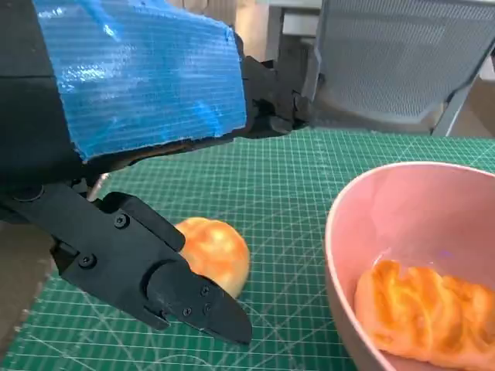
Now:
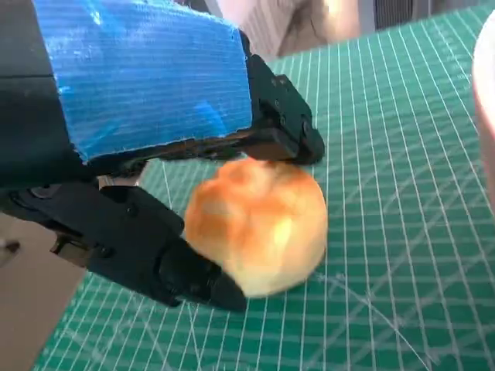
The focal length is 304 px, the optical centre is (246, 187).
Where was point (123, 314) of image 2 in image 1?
[87, 325]
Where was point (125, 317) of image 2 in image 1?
[90, 327]
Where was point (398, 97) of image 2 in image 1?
[290, 185]
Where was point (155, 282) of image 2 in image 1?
on the gripper
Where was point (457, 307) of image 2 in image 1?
[305, 320]
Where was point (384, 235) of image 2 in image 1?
[274, 278]
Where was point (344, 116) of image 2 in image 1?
[256, 190]
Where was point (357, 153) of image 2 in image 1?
[263, 221]
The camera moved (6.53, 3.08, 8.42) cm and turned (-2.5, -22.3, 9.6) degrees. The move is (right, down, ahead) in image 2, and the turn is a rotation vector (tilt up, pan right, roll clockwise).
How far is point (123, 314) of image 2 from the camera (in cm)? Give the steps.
Match in image 1: (87, 325)
Lens distortion: small
Without the rotation = (87, 325) rotated by (2.5, 22.3, -9.6) degrees = (239, 309)
Parallax in x = 239 - 123 = 116 px
Pixels from centre = 239 - 246 = -7 px
Depth = (focal length × move right - pixels from centre × move ahead) / parallax = (304 × 6.53 - (-7) × 8.42) / 116 = (1985.12 - (-58.94)) / 116 = 2044.06 / 116 = 17.6 cm
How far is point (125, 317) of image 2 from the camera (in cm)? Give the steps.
Match in image 1: (90, 327)
Lens distortion: small
Without the rotation = (90, 327) rotated by (2.5, 22.3, -9.6) degrees = (242, 311)
Parallax in x = 242 - 125 = 117 px
Pixels from centre = 242 - 246 = -4 px
Depth = (focal length × move right - pixels from centre × move ahead) / parallax = (304 × 6.53 - (-4) × 8.42) / 117 = (1985.12 - (-33.68)) / 117 = 2018.8 / 117 = 17.3 cm
